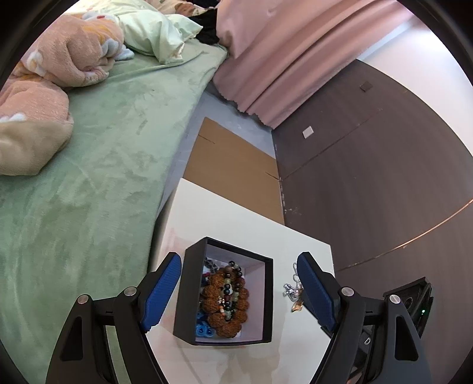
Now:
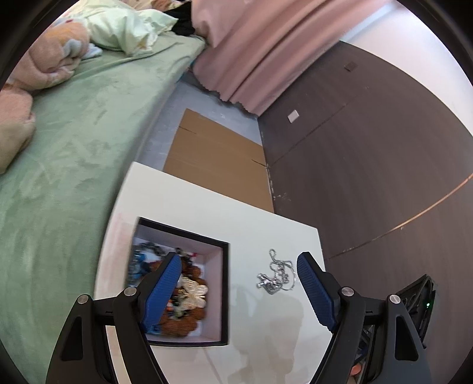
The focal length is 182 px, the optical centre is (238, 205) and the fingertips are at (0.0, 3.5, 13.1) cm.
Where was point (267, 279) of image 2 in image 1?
[291, 288]
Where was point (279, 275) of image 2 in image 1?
[300, 285]
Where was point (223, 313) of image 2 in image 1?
[266, 317]
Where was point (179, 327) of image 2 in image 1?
[231, 329]
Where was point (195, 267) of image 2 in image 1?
[241, 277]
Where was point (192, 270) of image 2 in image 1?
[239, 280]
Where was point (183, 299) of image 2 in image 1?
[231, 304]
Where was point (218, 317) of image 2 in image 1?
[262, 320]
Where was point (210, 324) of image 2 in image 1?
[253, 326]
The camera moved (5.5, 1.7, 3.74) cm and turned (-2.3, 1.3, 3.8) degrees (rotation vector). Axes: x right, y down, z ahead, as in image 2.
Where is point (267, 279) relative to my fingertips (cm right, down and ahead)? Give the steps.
Same point in image 1: (291, 288)
Lens distortion: too large to triangulate
Estimated depth ~ 28.1 cm
Right of the camera ~ 4.9 cm
Down from the camera ~ 12.2 cm
Offset = (right, down, depth) - fingertips = (4.9, 12.2, 28.1) - (0.0, 3.5, 13.1) = (4.9, 8.7, 15.0) cm
Between the fingers? no
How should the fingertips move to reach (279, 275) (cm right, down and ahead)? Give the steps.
Same point in image 1: (300, 285)
Lens distortion: too large to triangulate
Estimated depth ~ 30.0 cm
Right of the camera ~ 7.4 cm
Down from the camera ~ 12.5 cm
Offset = (right, down, depth) - fingertips = (7.4, 12.5, 30.0) - (0.0, 3.5, 13.1) = (7.4, 9.0, 16.9) cm
Between the fingers? no
